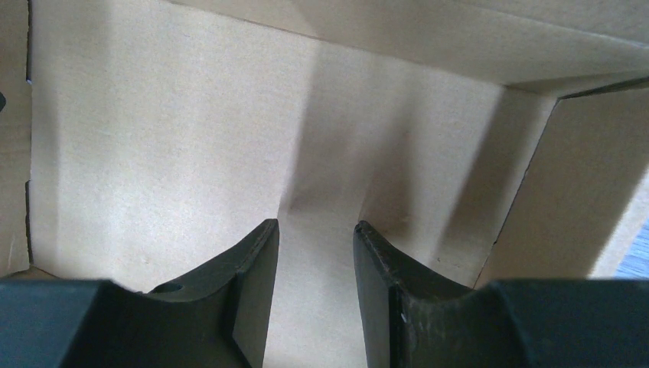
the box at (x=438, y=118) offset from fingertips along pointing direction: 2.2 centimeters
the box horizontal side vs hand: right
